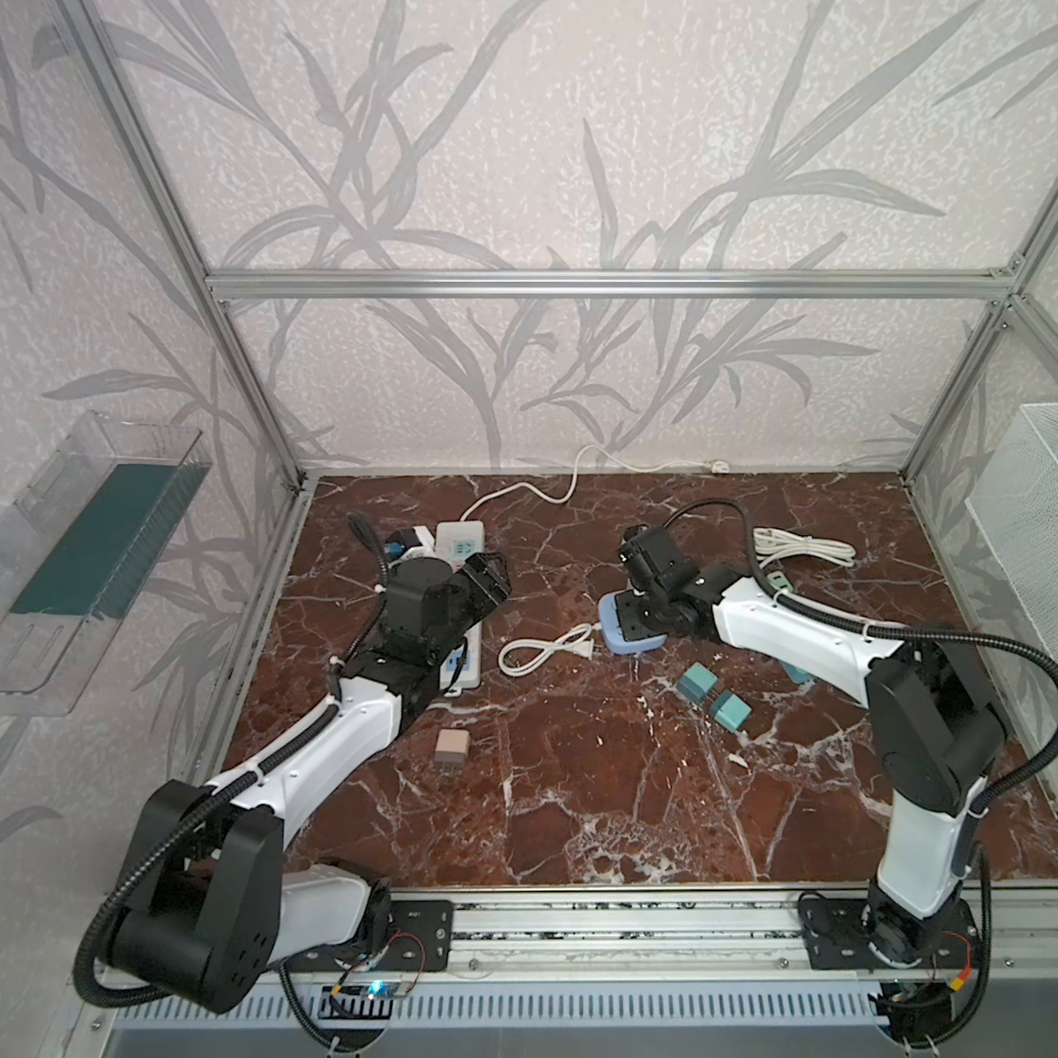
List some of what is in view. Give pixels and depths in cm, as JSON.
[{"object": "white power strip cable", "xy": [718, 467], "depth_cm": 125.9}]
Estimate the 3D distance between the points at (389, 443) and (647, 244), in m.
0.60
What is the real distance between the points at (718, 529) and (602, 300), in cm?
44.4
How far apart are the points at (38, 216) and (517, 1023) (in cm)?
101.3
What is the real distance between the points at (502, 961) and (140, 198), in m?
1.05
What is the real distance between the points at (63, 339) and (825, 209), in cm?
97.7
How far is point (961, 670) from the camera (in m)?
0.51
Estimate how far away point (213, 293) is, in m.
0.96
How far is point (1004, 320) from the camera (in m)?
0.99
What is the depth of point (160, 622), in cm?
90.8
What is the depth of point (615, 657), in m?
1.00
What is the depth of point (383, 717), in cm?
59.3
